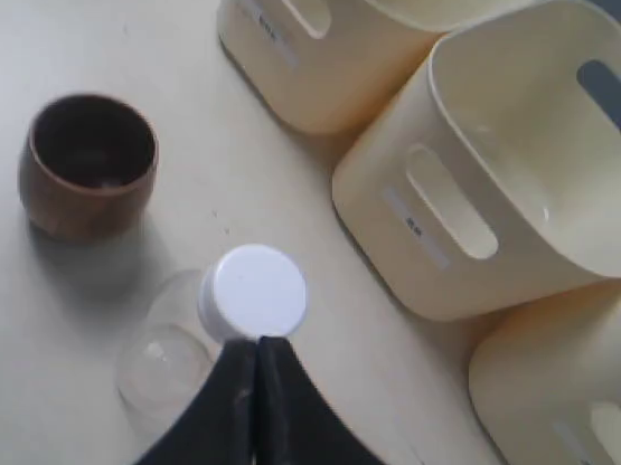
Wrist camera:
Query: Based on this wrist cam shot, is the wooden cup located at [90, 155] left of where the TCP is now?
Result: Yes.
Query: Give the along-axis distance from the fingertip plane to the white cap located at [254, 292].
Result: Something like 3.1 in.
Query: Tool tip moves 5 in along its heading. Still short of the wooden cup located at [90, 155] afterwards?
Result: Yes.
